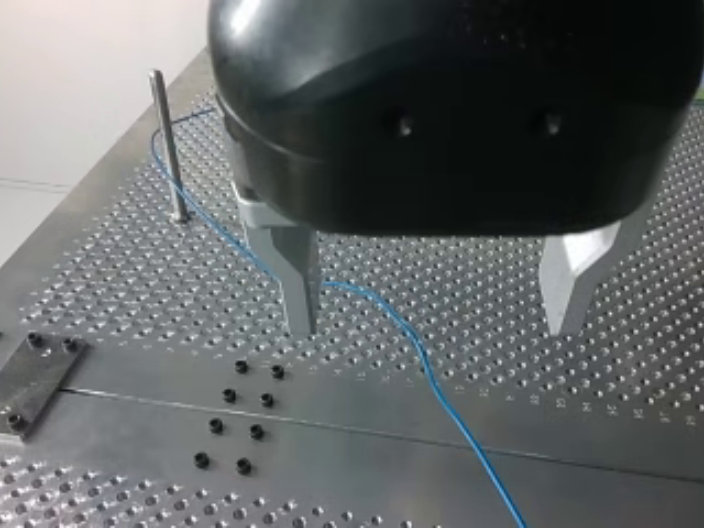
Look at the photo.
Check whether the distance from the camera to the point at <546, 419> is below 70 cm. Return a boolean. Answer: true
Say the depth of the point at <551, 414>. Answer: 51.1 cm
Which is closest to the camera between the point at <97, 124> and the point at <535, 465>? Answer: the point at <535, 465>
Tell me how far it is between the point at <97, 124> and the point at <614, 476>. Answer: 166.0 cm
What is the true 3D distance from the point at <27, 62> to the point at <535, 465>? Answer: 168.0 cm
